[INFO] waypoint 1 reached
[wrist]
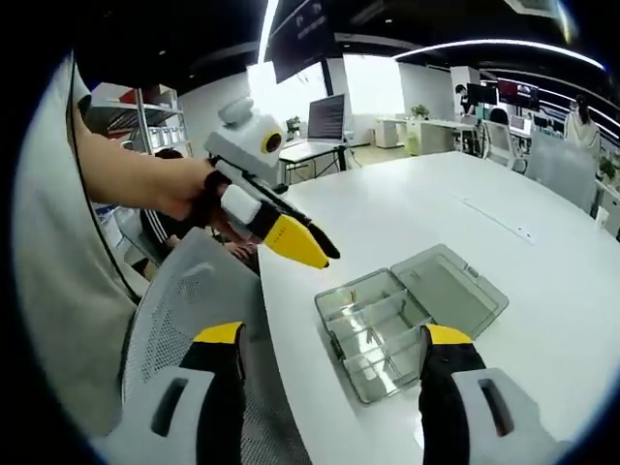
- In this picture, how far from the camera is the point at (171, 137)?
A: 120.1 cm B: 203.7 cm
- B
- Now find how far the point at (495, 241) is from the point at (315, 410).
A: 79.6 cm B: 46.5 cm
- B
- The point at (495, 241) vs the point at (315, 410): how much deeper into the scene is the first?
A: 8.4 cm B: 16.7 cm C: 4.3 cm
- B
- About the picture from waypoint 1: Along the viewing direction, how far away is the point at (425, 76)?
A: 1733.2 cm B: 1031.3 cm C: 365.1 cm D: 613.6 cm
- C
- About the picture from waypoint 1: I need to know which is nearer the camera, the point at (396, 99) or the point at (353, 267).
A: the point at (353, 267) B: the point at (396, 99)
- A
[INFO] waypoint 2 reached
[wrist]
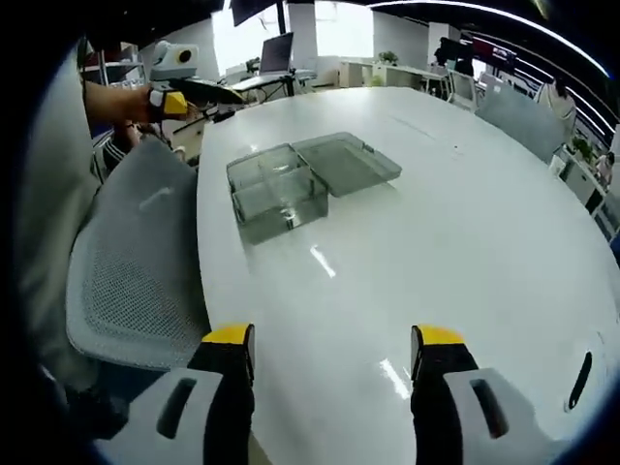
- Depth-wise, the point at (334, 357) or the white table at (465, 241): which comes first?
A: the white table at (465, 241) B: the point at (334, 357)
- B
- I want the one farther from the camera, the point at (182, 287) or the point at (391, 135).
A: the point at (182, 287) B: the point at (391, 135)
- B
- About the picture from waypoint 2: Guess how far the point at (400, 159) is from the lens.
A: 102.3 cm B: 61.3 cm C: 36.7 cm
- C
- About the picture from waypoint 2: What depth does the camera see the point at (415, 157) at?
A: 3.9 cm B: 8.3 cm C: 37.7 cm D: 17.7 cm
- C
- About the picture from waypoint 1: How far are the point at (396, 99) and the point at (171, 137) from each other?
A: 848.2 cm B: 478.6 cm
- B
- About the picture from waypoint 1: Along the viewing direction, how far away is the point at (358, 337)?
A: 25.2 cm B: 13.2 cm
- A
